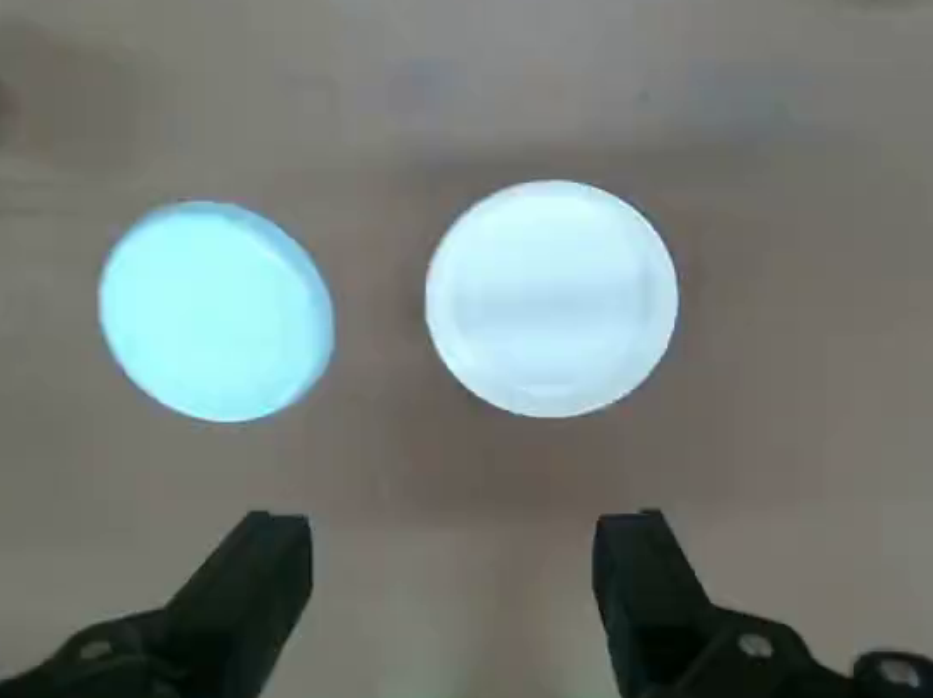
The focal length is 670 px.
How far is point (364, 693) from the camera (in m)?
0.661
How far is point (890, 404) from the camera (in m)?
0.532
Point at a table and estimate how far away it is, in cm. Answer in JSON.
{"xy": [461, 616], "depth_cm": 62.1}
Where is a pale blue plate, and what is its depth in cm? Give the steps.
Position in the image: (218, 311)
Opposite edges: (99, 311), (333, 311)
Apparent span = 333 - 99 = 234 px
Actual span ≈ 17.8 cm
Depth = focal length * actual span / apparent span = 670 * 17.8 / 234 = 51.0 cm
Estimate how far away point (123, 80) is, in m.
0.467
